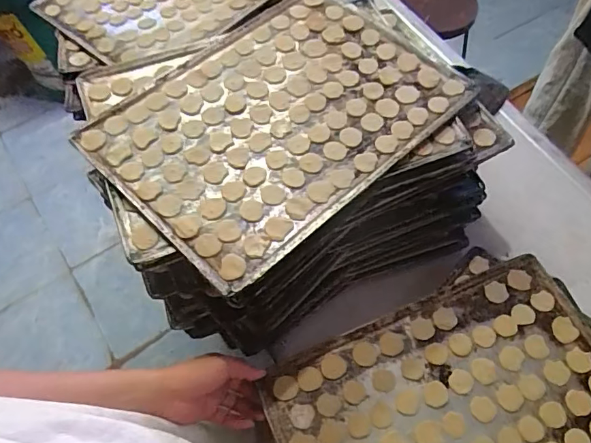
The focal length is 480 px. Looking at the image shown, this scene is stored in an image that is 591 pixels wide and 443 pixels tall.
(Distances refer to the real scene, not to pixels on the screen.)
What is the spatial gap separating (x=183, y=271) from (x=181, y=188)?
0.336 feet

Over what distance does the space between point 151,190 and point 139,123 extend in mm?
115

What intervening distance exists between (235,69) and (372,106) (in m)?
0.203

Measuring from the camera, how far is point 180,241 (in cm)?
55.8

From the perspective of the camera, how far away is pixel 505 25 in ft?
7.687

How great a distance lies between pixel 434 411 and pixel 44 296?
1581 mm

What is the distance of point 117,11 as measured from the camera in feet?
3.238

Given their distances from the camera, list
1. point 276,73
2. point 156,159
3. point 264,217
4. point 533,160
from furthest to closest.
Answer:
point 533,160 → point 276,73 → point 156,159 → point 264,217

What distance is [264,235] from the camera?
1.824 feet

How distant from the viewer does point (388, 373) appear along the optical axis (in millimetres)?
616

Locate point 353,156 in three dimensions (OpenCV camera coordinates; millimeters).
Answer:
(74, -78, 616)

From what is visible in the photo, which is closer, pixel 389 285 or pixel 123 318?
pixel 389 285

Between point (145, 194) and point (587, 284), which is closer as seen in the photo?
point (145, 194)

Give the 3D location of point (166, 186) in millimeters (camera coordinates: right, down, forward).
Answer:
(-155, -38, 608)

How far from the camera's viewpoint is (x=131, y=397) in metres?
0.503

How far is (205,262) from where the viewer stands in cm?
54.0

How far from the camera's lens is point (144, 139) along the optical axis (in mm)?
651

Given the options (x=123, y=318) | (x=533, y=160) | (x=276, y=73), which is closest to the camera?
(x=276, y=73)

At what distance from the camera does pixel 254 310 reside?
56.7cm

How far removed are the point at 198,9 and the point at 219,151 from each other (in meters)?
0.450

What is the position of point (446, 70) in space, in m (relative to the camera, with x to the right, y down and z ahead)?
(0.216, -0.210, 0.699)

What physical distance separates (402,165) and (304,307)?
0.222 metres

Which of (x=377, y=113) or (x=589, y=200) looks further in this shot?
(x=589, y=200)
